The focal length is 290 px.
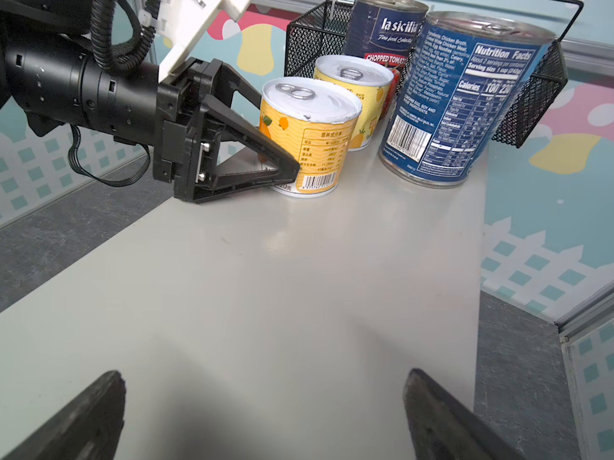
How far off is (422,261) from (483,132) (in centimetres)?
11.5

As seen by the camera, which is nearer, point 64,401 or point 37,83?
point 64,401

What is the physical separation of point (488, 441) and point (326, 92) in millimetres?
219

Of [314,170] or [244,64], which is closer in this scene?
[314,170]

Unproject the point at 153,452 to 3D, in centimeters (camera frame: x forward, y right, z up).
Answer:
(10.1, -5.8, -7.9)

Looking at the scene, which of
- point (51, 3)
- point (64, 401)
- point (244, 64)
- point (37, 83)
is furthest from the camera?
point (244, 64)

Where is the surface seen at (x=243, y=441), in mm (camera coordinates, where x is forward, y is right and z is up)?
(111, -26, -79)

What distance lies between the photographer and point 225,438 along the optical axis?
0.363ft

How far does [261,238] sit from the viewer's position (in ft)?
0.623

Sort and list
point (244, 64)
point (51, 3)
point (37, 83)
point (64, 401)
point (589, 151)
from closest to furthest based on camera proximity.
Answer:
point (64, 401) < point (51, 3) < point (37, 83) < point (589, 151) < point (244, 64)

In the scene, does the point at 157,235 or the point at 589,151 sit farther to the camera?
the point at 589,151

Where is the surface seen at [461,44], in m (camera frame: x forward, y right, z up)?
(0.212, 0.103, 0.119)

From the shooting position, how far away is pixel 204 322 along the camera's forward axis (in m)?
0.141

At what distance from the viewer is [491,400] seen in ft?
1.757

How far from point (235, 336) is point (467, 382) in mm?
115

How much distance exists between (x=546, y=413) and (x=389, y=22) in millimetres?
620

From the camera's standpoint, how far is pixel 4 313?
11.9cm

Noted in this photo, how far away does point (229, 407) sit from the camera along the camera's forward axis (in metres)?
0.118

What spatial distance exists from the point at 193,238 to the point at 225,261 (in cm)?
2.7

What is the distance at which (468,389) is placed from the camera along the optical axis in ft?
0.494

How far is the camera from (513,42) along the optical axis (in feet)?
0.675

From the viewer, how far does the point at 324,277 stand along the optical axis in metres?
0.179

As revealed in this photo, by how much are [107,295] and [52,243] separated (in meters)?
0.597
